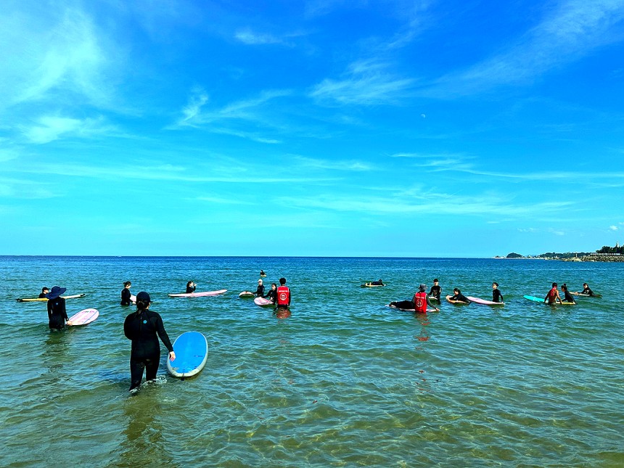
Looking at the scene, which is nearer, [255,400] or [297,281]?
[255,400]

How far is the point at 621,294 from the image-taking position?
32.3 m

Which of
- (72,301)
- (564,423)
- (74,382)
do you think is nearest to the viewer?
(564,423)

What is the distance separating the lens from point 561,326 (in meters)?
17.7

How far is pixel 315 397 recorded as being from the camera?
879 cm

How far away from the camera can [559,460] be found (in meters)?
6.04

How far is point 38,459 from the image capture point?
20.8 ft

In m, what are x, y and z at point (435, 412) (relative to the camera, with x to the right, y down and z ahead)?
(2.55, 3.68, 7.86)

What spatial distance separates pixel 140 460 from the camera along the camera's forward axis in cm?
627

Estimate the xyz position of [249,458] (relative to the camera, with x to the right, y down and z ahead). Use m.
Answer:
(-1.01, 3.65, 6.32)

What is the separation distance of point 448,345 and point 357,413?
7017 millimetres

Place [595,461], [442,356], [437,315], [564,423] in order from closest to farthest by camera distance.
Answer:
[595,461], [564,423], [442,356], [437,315]

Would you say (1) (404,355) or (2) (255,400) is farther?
(1) (404,355)

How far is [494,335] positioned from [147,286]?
125 ft

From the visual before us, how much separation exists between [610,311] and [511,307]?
540 cm

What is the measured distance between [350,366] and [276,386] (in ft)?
8.28

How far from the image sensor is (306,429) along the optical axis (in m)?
7.29

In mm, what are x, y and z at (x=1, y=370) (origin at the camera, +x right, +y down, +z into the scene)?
(-8684, 3829, 11160)

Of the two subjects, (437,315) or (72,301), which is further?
(72,301)

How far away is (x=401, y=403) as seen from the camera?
27.4 ft

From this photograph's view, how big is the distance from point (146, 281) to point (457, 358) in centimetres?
4698

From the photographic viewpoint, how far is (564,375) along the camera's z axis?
10140 mm

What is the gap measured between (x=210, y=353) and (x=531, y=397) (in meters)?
9.25
